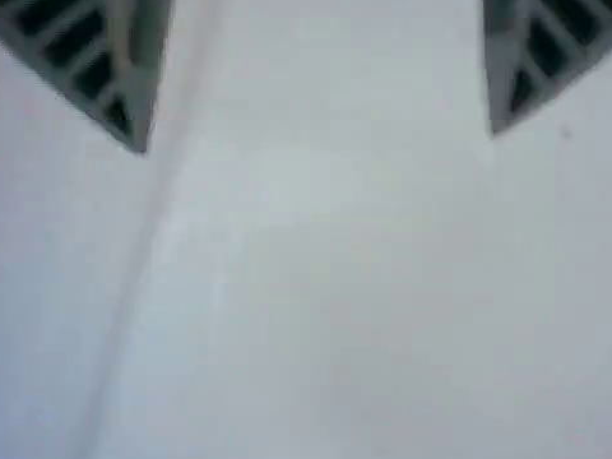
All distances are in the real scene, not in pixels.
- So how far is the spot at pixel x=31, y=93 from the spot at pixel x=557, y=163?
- Roughly 140 mm.
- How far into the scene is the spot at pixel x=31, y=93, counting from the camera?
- Roughly 149 mm.
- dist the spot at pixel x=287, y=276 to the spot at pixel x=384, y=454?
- Roughly 62 mm.
